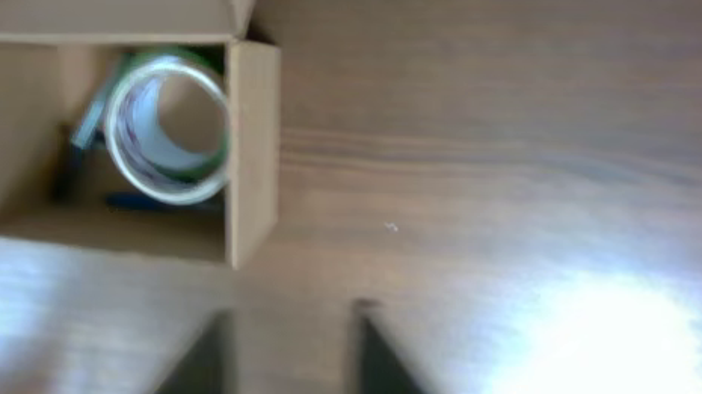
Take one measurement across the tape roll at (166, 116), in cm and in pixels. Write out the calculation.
Real size: about 9.9 cm
Opposite edges: (163, 201), (170, 50)
Size in the image = sqrt((170 - 163)^2 + (201 - 50)^2) = 151 px
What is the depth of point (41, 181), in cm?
39.7
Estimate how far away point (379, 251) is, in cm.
37.9
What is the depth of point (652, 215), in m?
0.34
